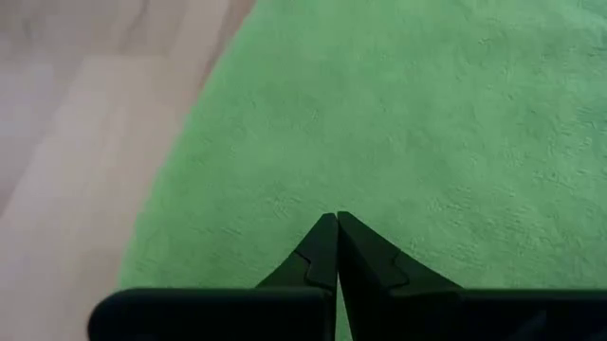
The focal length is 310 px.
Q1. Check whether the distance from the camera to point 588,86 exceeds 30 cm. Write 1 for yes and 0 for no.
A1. 0

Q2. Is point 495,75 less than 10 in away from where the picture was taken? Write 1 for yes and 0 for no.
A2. 1

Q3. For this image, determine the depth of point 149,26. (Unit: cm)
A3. 17.4 cm.

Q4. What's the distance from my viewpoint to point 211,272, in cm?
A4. 12.2 cm.

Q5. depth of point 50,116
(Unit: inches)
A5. 6.1 in.

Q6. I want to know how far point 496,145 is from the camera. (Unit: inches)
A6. 5.4 in.

